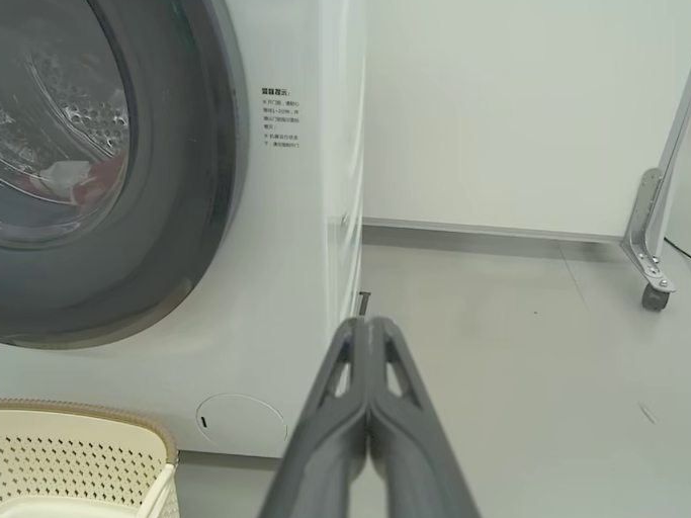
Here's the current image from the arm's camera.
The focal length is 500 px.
| lens-to-surface at x=96, y=365 distance (meters) | 0.508 |
| farther one between the surface at x=153, y=114 and the surface at x=81, y=377 | surface at x=81, y=377 |
| Euclidean distance the surface at x=616, y=226 to the surface at x=153, y=114 (meters) | 0.920 |
| farthest of the surface at x=232, y=507 and the surface at x=683, y=239 | surface at x=683, y=239 |
| the surface at x=616, y=226 depth estimate (meters) | 0.989 |
| the surface at x=382, y=87 depth value (meters) | 0.924 |
| 3D distance between the surface at x=382, y=87 and the surface at x=96, y=365 (meters) | 0.673 |
